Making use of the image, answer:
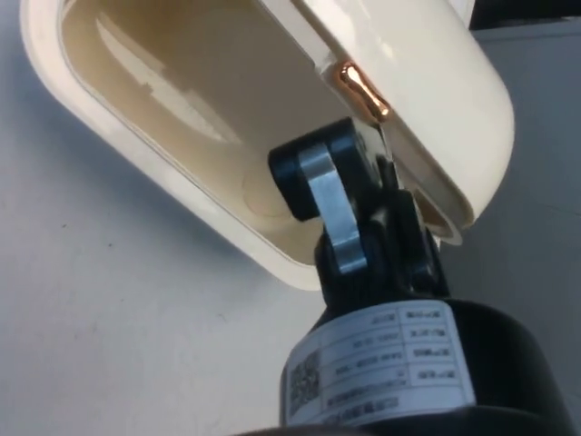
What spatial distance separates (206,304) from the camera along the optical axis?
0.60 meters

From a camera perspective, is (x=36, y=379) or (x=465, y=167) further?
(x=36, y=379)

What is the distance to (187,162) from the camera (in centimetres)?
52.6

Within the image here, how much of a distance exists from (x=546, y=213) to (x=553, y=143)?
0.585 ft

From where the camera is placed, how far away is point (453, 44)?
359 mm

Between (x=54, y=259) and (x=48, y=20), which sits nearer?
(x=48, y=20)

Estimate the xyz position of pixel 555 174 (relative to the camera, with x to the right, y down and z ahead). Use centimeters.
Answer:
(66.2, -13.3, 140.3)

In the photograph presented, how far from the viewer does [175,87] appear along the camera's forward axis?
53.2cm

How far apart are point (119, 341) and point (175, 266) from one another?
0.310 feet

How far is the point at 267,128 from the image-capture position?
55.1cm

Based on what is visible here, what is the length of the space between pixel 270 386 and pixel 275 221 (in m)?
0.20

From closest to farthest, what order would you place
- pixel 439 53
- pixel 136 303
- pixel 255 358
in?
pixel 439 53
pixel 136 303
pixel 255 358

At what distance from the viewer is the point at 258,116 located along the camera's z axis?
0.55 metres

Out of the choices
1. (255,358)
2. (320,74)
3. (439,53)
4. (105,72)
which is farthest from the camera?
(255,358)

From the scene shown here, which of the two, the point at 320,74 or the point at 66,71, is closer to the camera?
the point at 320,74

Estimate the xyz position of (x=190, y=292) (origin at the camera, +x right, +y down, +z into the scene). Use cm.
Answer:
(-10.9, 6.8, 58.8)

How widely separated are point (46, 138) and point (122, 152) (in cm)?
14.7

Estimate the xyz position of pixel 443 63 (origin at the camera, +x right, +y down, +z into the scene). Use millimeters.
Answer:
(95, -104, 350)

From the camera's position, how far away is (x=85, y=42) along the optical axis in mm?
472

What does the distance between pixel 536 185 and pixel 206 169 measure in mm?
1142

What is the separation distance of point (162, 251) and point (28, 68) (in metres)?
0.20

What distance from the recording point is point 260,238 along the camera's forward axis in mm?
461

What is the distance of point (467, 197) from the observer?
368 millimetres
